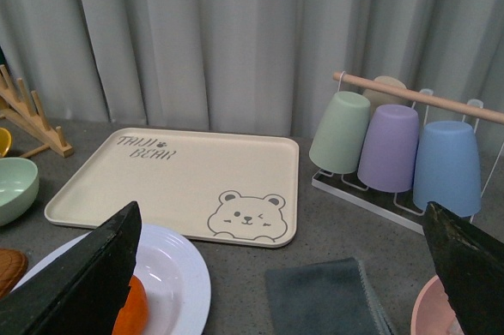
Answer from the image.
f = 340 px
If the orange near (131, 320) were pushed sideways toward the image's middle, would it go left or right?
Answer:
right
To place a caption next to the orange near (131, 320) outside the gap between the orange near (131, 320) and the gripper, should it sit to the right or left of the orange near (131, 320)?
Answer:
left
